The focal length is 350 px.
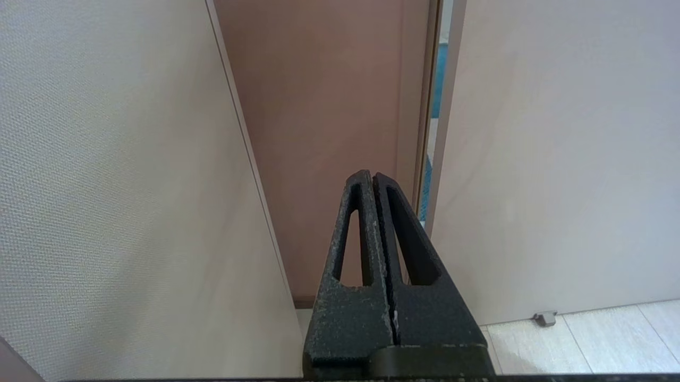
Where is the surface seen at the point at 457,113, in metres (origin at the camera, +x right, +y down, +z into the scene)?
(0.171, -0.120, 0.501)

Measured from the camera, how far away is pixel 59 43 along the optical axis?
0.641 ft

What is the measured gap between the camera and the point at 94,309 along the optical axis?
0.690ft

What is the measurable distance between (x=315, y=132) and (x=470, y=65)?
30.8 cm

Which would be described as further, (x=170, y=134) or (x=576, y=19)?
(x=576, y=19)

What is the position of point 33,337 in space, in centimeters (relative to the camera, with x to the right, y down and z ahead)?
(-15.3, 7.1, 17.1)

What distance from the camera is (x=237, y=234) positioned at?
477 millimetres

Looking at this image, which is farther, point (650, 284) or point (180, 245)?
point (650, 284)

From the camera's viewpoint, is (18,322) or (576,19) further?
(576,19)

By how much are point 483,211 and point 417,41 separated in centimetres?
31.8

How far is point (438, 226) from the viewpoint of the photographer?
0.65 metres

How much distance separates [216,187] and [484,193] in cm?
43.8

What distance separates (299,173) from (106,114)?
50.0 centimetres

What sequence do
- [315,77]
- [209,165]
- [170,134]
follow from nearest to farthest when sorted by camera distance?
[170,134]
[209,165]
[315,77]

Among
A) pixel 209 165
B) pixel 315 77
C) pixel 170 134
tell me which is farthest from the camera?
pixel 315 77

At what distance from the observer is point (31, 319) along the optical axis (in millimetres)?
170

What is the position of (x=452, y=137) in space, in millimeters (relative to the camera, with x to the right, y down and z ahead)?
(172, -89, 527)

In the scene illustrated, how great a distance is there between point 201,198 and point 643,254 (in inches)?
34.89

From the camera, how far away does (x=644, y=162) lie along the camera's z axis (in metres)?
0.57

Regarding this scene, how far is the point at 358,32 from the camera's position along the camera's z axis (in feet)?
1.81

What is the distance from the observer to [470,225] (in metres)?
0.64

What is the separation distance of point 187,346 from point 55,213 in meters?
0.19

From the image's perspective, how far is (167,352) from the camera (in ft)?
0.94
